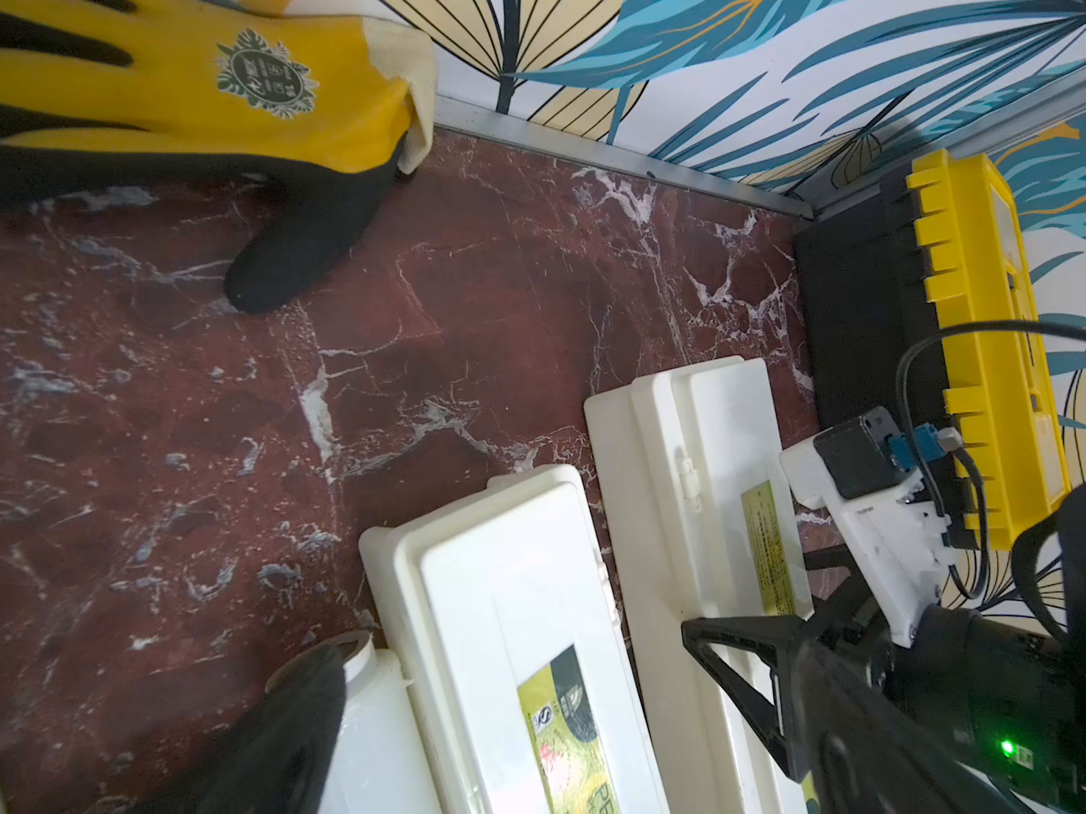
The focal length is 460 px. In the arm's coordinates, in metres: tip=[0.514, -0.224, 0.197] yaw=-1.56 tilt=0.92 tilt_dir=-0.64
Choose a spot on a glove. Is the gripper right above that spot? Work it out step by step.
Glove: at (299, 100)
Going straight down, the gripper lands at: (410, 601)
Gap right in the picture ≈ -0.051 m
Gap up in the picture ≈ 0.211 m
Picture right, in the arm's axes = (cos(yaw), sin(yaw)) = (cos(-1.56), sin(-1.56)) = (0.011, -1.000)
Picture up, in the arm's axes = (-sin(yaw), cos(yaw)) = (1.000, 0.011)
Move = gap right × picture right + gap up × picture up = -0.051 × (0.011, -1.000) + 0.211 × (1.000, 0.011) = (0.210, 0.053) m
New position = tip + move = (0.514, -0.224) + (0.210, 0.053) = (0.724, -0.171) m
Distance to move = √(0.210² + 0.053²) = 0.217 m
Lined up (within 0.02 m)? 0.217 ≥ 0.02, so no
